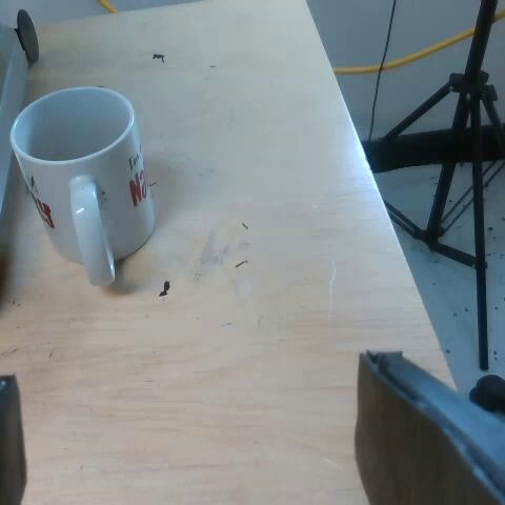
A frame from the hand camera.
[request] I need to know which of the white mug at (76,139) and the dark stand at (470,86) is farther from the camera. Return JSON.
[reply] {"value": "dark stand"}
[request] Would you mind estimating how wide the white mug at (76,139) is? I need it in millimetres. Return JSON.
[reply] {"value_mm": 76}
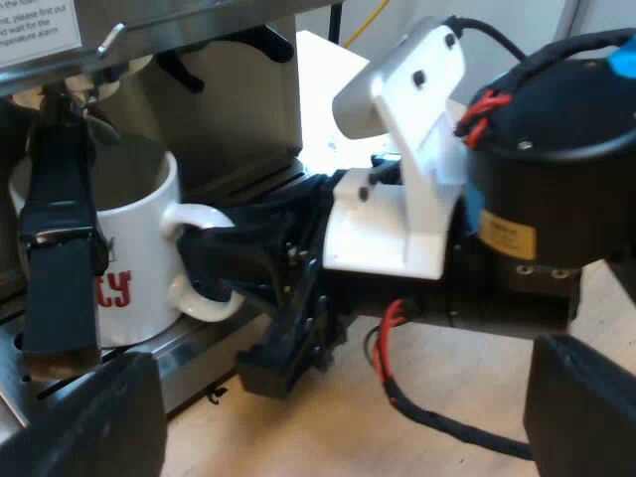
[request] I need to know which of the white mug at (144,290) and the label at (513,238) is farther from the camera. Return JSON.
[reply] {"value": "white mug"}
